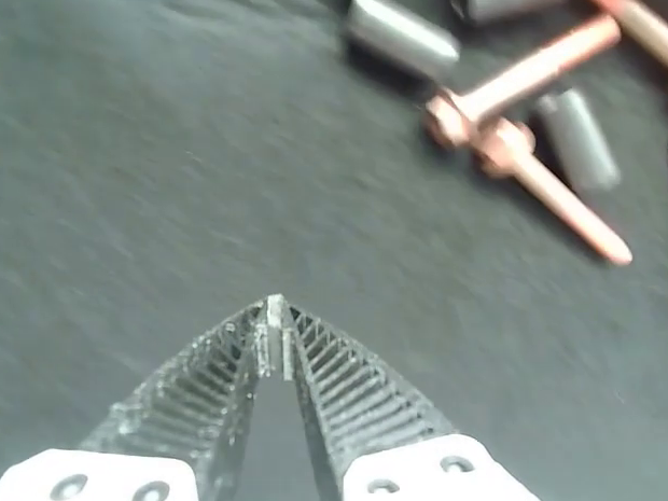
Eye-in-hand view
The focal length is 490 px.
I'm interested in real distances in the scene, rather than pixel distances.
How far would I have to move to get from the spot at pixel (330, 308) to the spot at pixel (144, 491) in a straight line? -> ~11.6 cm
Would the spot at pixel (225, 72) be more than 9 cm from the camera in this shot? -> Yep
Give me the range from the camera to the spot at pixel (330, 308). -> ~18.3 cm
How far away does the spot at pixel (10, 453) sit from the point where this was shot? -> ~18.4 cm
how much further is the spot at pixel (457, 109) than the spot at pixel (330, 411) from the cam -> ~6.9 cm
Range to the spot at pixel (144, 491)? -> ~7.0 cm
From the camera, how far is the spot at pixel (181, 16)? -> ~16.0 cm
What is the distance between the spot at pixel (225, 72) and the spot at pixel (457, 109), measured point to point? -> ~7.8 cm
